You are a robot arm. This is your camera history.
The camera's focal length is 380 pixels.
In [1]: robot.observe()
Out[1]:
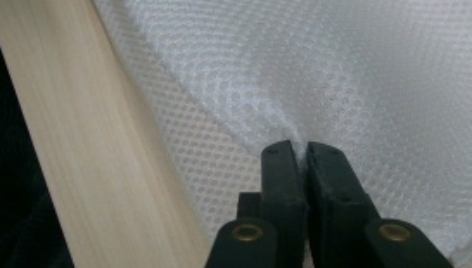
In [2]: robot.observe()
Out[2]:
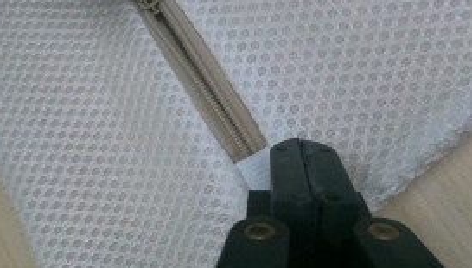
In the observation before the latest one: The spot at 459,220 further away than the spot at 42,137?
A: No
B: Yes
A
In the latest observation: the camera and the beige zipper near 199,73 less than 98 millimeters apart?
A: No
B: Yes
A
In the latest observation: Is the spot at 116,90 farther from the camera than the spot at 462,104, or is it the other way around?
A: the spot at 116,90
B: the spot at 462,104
A
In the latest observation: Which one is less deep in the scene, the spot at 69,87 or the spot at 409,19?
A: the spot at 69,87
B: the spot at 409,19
B
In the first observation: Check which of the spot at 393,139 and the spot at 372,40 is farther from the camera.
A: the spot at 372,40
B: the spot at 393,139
A
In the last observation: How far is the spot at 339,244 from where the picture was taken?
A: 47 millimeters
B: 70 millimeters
B
